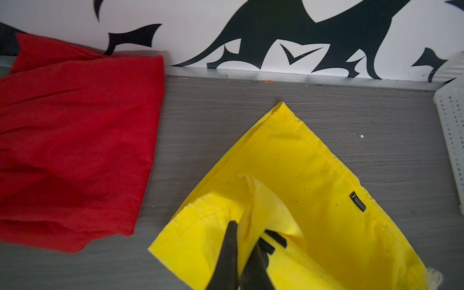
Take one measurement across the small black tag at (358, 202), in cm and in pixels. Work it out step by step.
Actual size ≈ 4.1 cm
Edge pixels: (351, 193), (364, 210)
Apparent size = √((364 − 351)² + (210 − 193)²) = 21 px
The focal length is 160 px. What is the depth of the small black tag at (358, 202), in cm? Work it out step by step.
Depth = focal length × actual size ÷ apparent size = 160 × 4.1 ÷ 21 = 31.2 cm
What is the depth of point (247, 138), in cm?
32.6
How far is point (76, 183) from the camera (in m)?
0.248
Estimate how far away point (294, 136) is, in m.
0.338
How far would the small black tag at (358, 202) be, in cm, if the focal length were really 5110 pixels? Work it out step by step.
Depth = focal length × actual size ÷ apparent size = 5110 × 4.1 ÷ 21 = 997.7 cm
